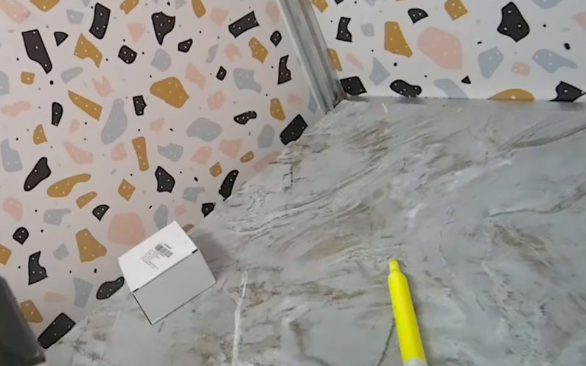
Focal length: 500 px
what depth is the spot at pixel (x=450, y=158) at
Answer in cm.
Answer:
63.9cm
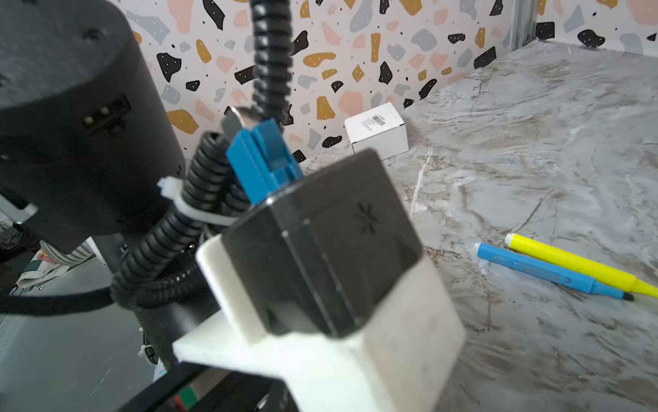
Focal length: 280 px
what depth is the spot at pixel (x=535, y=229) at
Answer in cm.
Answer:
31.6cm
